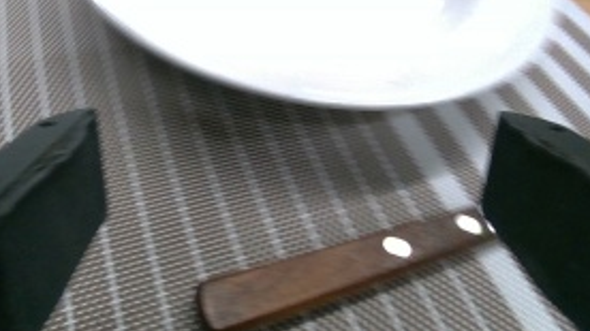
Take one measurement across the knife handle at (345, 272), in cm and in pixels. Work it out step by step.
Physical size ≈ 1.5 cm
Edge pixels: (337, 244), (351, 293)
Size in pixels = sqrt((351 - 337)^2 + (293 - 244)^2) = 51 px
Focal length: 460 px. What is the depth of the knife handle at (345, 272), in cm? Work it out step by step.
Distance = focal length * physical size / size in pixels = 460 * 1.5 / 51 = 13.5 cm
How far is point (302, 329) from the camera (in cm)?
13.4
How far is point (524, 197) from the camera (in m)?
0.086
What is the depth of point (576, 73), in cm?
22.0
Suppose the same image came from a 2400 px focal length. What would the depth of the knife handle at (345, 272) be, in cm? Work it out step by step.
Distance = focal length * physical size / size in pixels = 2400 * 1.5 / 51 = 70.6 cm
